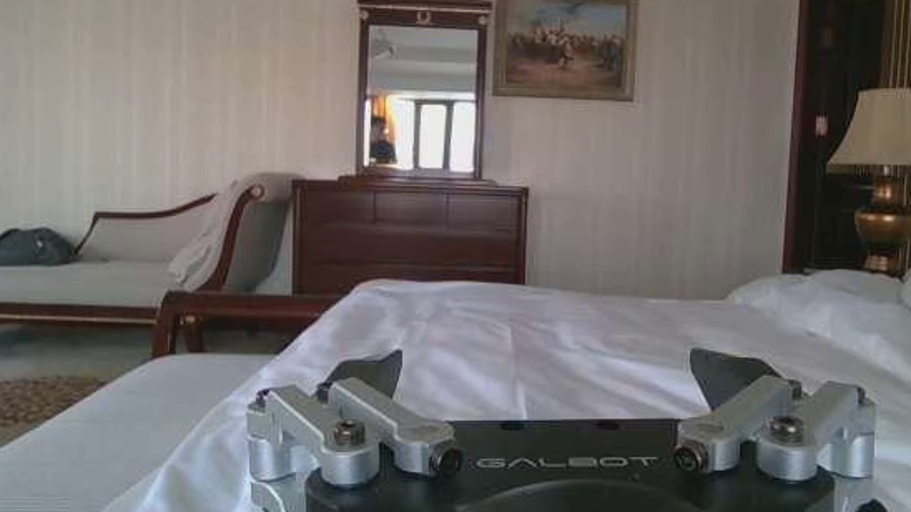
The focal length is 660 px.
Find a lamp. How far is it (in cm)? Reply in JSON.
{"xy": [891, 142], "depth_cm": 242.0}
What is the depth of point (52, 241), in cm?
334.3
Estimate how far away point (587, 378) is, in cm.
102.9
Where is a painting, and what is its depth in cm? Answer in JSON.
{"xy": [566, 42], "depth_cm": 369.8}
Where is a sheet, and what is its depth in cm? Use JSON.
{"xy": [492, 349], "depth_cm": 112.0}
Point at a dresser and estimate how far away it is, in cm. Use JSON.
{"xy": [366, 225], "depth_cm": 322.4}
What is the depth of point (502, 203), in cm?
326.8
